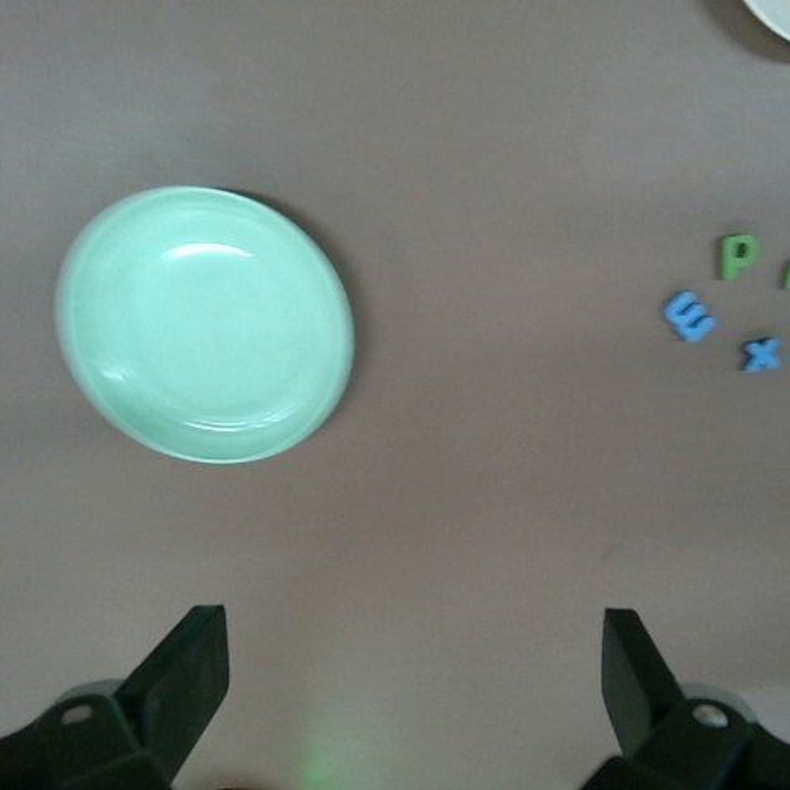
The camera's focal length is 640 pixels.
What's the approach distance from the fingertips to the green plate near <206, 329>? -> 315mm.
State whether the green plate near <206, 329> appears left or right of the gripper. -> Left.
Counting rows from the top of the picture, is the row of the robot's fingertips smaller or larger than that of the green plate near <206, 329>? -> Larger.
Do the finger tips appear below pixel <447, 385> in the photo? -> Yes.
